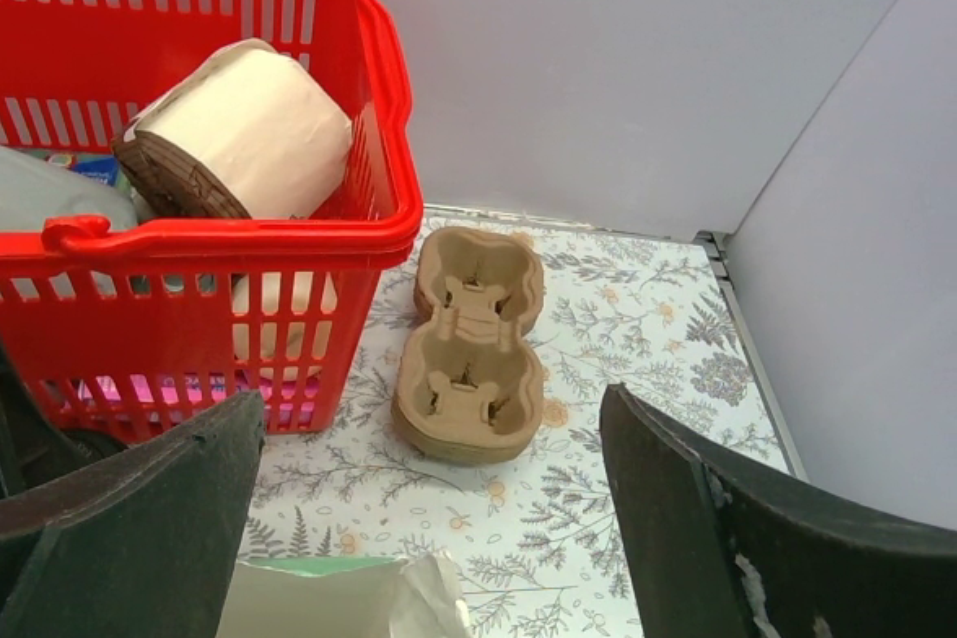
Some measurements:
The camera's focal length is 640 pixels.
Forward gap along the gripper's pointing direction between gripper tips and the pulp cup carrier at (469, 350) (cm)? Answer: 22.5
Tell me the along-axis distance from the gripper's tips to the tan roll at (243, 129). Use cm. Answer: 25.2
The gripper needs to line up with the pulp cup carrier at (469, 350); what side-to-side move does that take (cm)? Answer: 2.6 right
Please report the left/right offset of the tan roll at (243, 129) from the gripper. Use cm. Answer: 11.5 left
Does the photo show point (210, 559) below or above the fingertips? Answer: below
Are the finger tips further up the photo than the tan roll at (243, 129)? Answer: no
